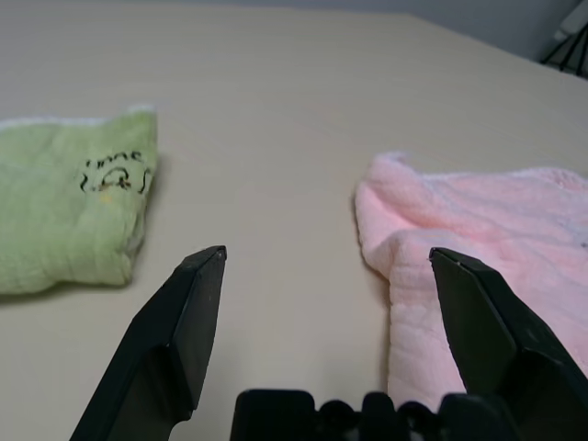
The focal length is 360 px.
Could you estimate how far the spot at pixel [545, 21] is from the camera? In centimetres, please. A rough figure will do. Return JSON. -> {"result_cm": 184}
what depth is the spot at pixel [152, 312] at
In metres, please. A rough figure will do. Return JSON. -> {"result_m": 0.08}
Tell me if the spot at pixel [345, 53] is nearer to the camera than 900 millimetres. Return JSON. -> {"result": true}
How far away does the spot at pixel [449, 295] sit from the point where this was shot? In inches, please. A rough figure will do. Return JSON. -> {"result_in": 4}
